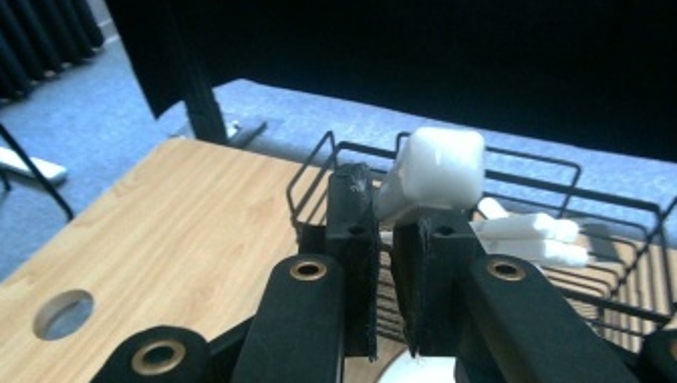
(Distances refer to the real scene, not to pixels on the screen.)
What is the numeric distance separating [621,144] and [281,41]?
1007mm

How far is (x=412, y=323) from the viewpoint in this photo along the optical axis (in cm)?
8.4

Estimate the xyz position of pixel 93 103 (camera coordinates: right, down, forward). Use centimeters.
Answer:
(-104.1, -37.3, 185.3)

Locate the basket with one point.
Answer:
[639,238]

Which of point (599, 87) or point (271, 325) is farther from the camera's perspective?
point (599, 87)

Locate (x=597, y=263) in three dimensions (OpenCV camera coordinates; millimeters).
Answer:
(224, 62, 376)

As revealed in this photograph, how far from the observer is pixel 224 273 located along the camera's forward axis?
1.307ft

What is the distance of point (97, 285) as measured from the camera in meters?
0.399

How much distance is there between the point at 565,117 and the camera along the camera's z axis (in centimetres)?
111.6

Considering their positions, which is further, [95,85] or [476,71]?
[95,85]

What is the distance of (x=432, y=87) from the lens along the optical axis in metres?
1.241

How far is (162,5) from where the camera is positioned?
1227mm

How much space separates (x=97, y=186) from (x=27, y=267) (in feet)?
3.796

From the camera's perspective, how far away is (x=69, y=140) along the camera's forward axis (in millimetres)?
1666

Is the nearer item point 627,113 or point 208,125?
point 627,113

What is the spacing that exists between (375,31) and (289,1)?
0.280 m

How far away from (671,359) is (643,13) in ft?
3.638

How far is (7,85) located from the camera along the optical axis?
72.96 inches
